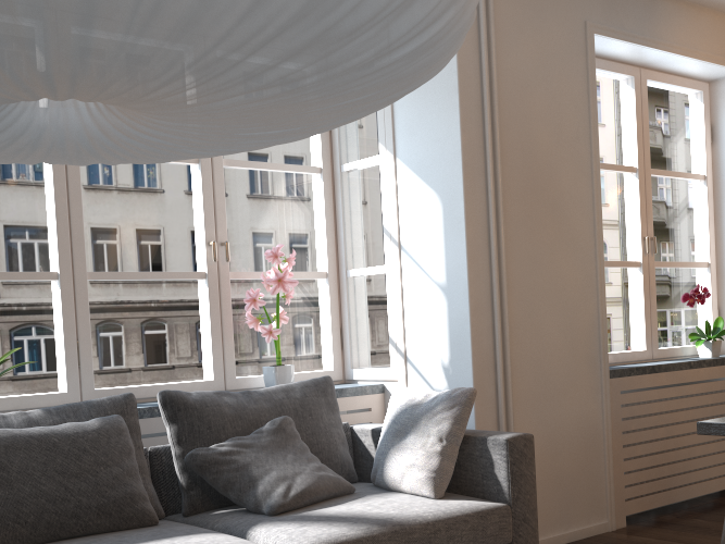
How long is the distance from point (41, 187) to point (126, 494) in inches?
2049

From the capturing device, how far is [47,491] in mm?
3115

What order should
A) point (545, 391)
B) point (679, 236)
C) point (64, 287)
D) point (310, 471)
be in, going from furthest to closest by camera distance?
point (679, 236), point (545, 391), point (64, 287), point (310, 471)

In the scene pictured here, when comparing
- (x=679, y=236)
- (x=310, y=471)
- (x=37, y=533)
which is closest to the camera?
(x=37, y=533)

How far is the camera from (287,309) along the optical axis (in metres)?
53.5

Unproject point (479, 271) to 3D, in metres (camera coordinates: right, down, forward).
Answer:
(0.52, 0.00, 4.28)

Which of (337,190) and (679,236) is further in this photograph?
(679,236)

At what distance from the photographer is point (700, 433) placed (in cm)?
338

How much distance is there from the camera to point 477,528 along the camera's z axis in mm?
3354

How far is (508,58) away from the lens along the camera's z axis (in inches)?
177

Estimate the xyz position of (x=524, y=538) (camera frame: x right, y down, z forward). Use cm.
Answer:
(61, 100, 351)

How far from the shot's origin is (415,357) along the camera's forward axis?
14.8ft

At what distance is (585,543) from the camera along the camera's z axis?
4461mm

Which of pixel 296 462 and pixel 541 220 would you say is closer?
pixel 296 462

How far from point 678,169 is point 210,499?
5136cm

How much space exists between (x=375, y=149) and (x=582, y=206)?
48313 mm

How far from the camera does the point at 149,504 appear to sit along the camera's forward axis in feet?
10.8

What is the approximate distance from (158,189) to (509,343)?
50.7 metres

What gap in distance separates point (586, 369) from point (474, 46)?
1.62 m

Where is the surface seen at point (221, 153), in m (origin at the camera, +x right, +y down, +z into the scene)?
(-0.30, -0.25, 2.08)

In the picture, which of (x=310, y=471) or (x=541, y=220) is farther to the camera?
(x=541, y=220)

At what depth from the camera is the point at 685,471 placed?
519cm

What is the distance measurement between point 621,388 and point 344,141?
13884mm
